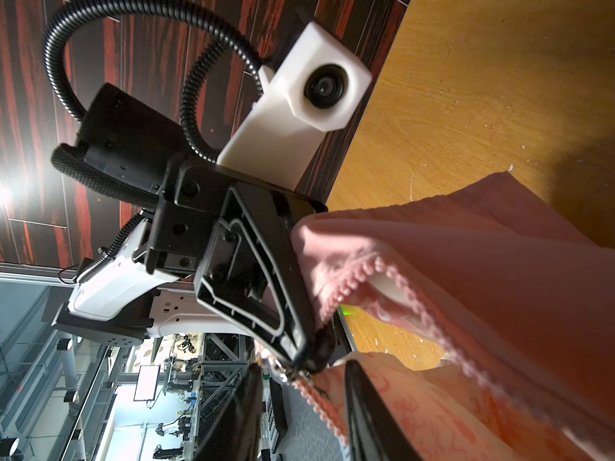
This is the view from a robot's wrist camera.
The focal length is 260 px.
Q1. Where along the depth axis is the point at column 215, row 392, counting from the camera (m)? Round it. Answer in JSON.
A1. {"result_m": 3.00}

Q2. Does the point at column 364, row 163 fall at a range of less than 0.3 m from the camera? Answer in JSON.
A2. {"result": false}

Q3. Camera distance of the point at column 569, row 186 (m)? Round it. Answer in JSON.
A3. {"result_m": 0.24}

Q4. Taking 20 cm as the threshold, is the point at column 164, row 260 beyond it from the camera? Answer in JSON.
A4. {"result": false}

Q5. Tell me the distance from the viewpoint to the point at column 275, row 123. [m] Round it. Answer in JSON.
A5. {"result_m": 0.13}

